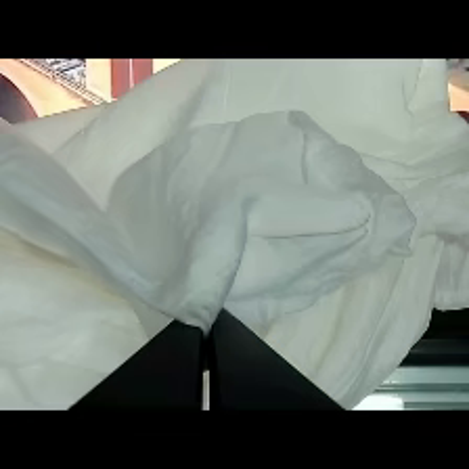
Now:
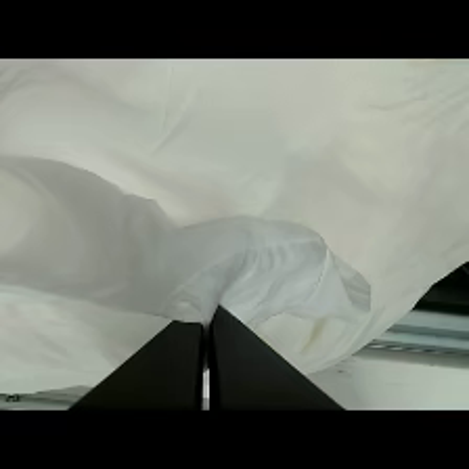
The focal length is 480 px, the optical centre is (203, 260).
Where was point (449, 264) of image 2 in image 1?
[425, 312]
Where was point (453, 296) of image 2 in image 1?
[442, 346]
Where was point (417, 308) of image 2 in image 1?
[411, 363]
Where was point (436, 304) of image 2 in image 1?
[429, 357]
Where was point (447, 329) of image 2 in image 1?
[447, 382]
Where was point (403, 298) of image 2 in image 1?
[390, 350]
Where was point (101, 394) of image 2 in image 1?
on the gripper
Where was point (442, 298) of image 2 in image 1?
[433, 349]
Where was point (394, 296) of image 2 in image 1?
[381, 348]
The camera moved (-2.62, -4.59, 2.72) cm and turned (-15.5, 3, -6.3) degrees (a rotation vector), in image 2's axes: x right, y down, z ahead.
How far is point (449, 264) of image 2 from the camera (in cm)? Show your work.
In image 1: (425, 312)
Lens distortion: small
With the camera's turn undone = (425, 312) rotated by (15.5, -3, 6.3) degrees = (396, 204)
Disparity in y = 204 − 264 = -60 px
Pixels from centre = 204 − 260 = -56 px
Depth = (focal length × move down − pixels from centre × move ahead) ÷ disparity = (480 × (-4.59) − (-56) × 2.72) ÷ (-60) = (-2203.2 − (-152.32)) ÷ (-60) = -2050.88 ÷ (-60) = 34.2 cm
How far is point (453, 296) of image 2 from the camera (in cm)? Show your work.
In image 1: (442, 346)
Lens distortion: small
With the camera's turn undone = (442, 346) rotated by (15.5, -3, 6.3) degrees = (404, 238)
Disparity in y = 238 − 296 = -58 px
Pixels from centre = 238 − 260 = -22 px
Depth = (focal length × move down − pixels from centre × move ahead) ÷ disparity = (480 × (-4.59) − (-22) × 2.72) ÷ (-58) = (-2203.2 − (-59.84)) ÷ (-58) = -2143.36 ÷ (-58) = 37.0 cm
